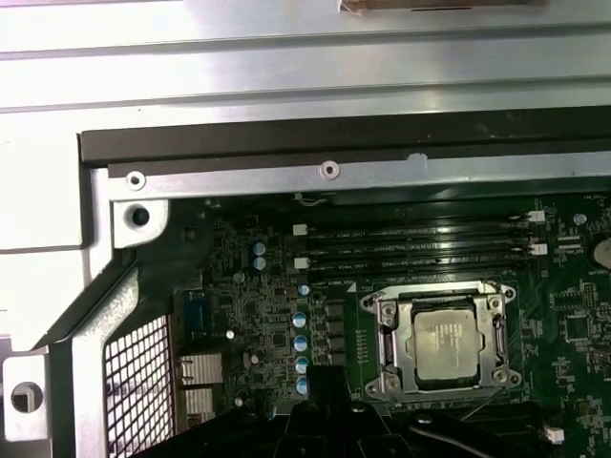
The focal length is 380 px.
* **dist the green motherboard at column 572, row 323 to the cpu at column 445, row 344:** 9.0 cm
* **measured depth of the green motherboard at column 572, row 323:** 24.8 cm
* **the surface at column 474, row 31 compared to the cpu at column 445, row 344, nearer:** the cpu at column 445, row 344
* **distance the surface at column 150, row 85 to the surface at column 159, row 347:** 18.3 cm
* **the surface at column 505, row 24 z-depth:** 27.5 cm
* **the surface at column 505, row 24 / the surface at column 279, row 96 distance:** 17.5 cm
